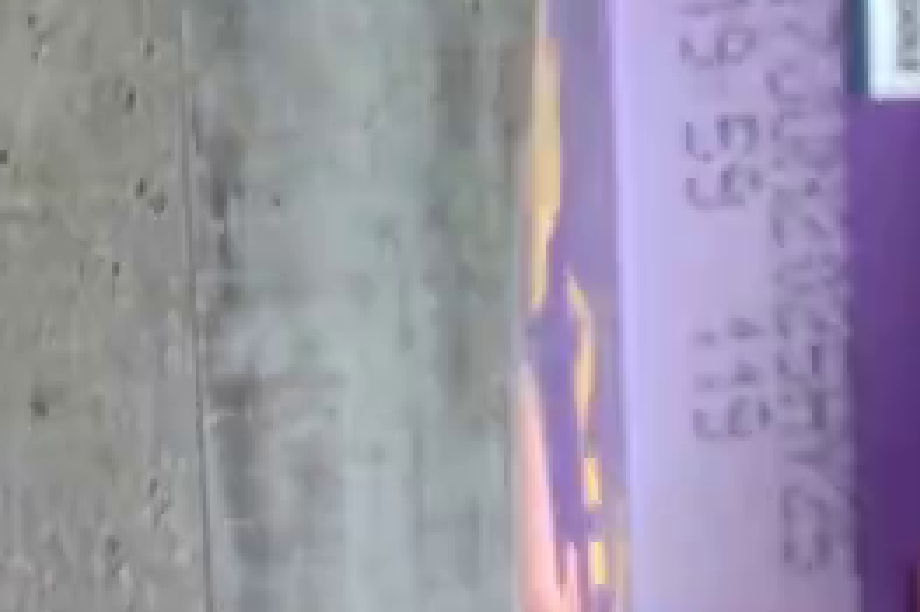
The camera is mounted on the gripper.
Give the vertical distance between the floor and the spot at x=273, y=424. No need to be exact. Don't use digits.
Zero centimetres

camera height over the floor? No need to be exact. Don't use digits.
Forty-one centimetres

